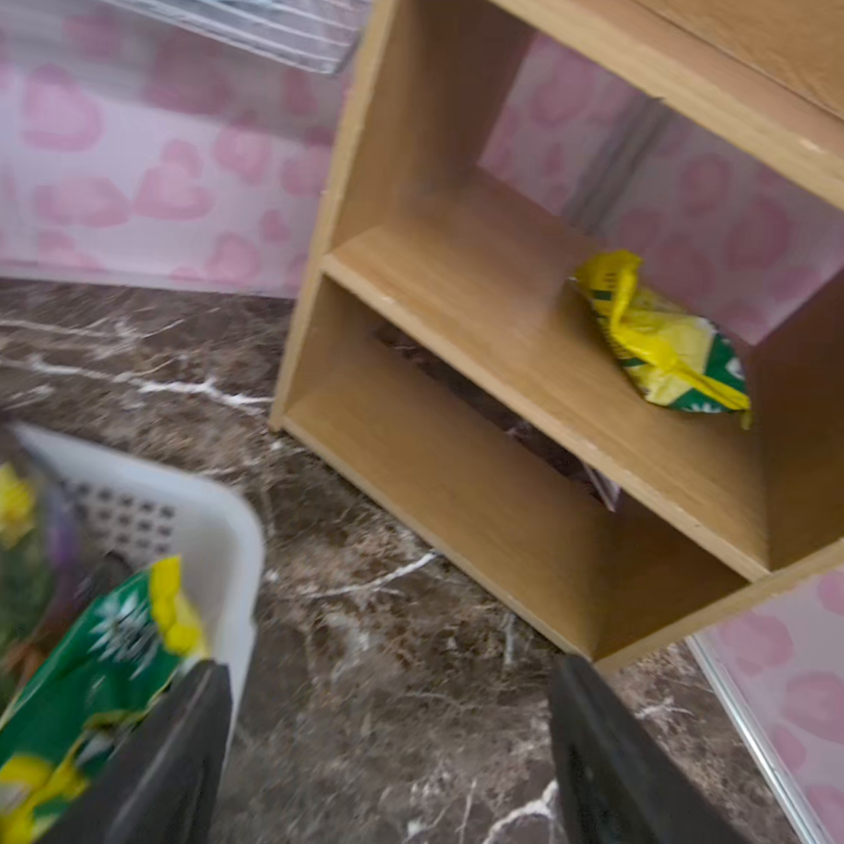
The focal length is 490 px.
remaining gripper advance to the white basket near (x=157, y=510)?
A. 24.0 cm
B. 39.9 cm
C. 14.5 cm
-> C
Left or right: which way must the jaws travel to line up with the white basket near (x=157, y=510)?
A. right
B. left
-> B
If the gripper moves 13 cm in the direction it points, is it still short of the yellow-and-green fertilizer bag near (x=674, y=352), or not?
A. No
B. Yes
-> B
How far laterally do the gripper fingers have to travel to be aligned with the yellow-and-green fertilizer bag near (x=674, y=352)?
A. 17.9 cm right
B. 17.9 cm left
-> A
